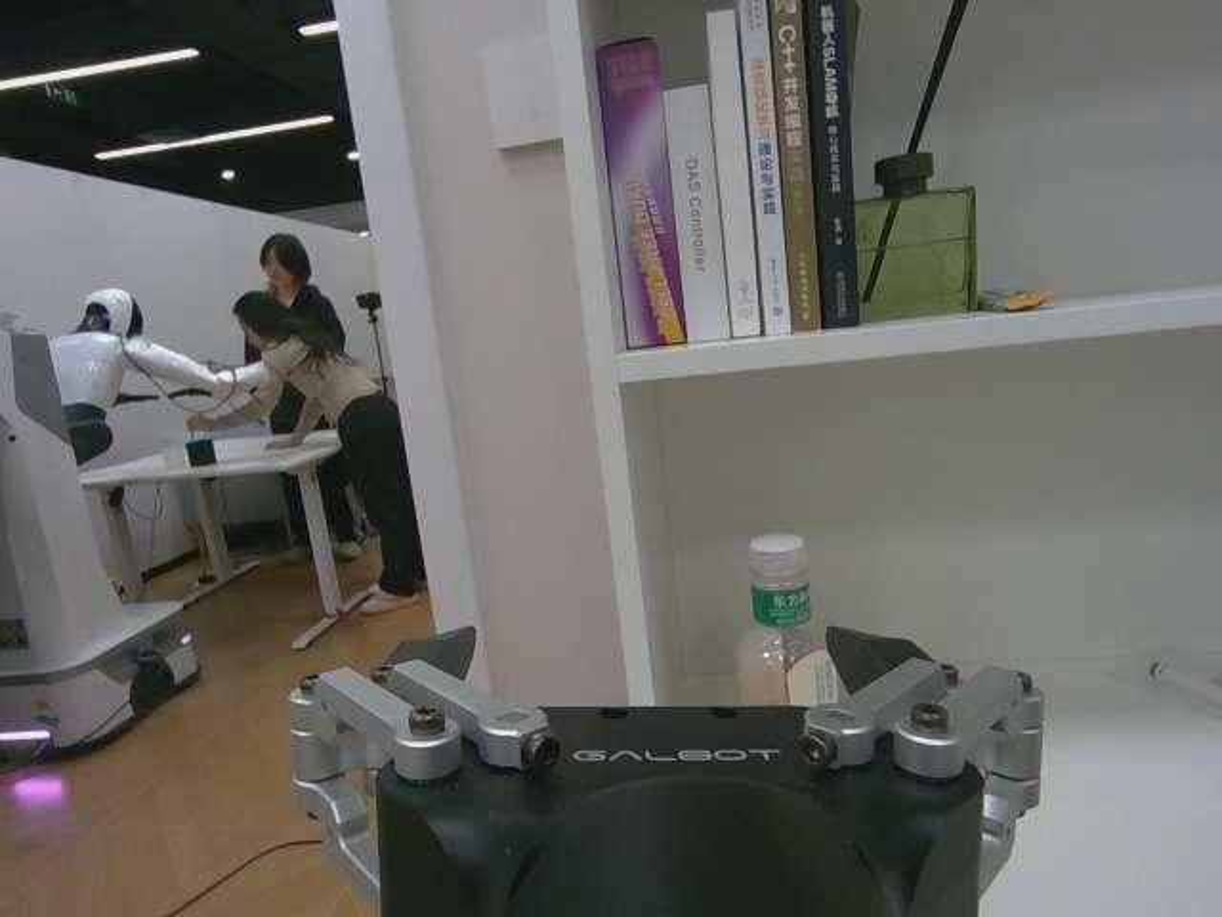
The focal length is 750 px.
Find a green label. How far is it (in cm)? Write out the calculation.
Pixel: (778, 606)
Edge pixels: (753, 607), (808, 605)
Size in pixels = sqrt((808 - 753)^2 + (607 - 605)^2) = 55 px
Physical size: about 3.8 cm
Depth = focal length * physical size / size in pixels = 750 * 3.8 / 55 = 51.8 cm
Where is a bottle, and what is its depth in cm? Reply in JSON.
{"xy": [787, 667], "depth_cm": 51.6}
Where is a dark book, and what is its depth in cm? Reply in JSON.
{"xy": [829, 39], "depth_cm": 47.6}
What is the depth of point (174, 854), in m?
1.789
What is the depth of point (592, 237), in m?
0.470
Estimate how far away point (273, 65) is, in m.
5.712
